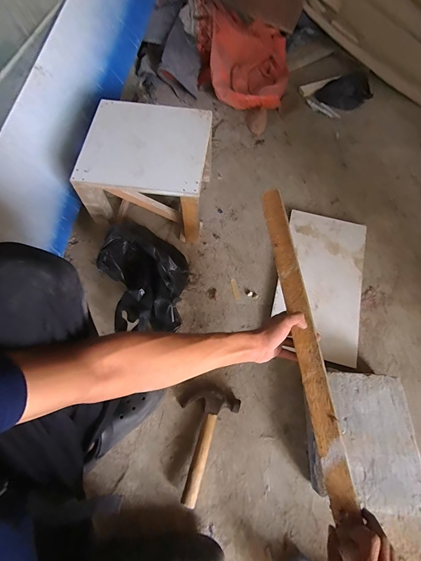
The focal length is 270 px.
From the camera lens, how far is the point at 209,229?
0.807 meters

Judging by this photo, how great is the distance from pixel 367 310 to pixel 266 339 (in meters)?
0.423

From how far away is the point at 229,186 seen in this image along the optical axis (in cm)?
88.0

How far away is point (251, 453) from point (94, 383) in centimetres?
44.6

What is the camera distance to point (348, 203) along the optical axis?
0.860m

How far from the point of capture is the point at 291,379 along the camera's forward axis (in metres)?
0.639

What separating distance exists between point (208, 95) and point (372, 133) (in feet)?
2.075

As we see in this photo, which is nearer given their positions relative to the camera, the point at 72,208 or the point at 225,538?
the point at 225,538

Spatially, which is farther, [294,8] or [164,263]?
[294,8]

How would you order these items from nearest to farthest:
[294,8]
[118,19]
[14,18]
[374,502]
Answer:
[374,502], [14,18], [118,19], [294,8]

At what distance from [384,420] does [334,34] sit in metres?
1.442

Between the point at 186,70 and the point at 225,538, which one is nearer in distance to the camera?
the point at 225,538

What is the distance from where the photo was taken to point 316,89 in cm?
105.2

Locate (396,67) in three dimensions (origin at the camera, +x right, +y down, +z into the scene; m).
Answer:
(0.779, -0.893, 1.130)

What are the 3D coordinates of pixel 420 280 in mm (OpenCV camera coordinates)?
(591, 1, 754)

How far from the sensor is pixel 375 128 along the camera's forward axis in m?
1.001

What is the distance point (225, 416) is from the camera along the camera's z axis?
2.004 ft

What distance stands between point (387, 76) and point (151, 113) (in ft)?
3.535

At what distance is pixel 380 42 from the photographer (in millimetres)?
1131

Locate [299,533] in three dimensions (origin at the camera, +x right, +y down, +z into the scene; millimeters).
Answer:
(177, 504, 529)

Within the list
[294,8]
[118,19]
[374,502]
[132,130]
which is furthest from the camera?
[294,8]

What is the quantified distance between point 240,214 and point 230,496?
71.5 cm

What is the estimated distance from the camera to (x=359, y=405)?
0.559 metres
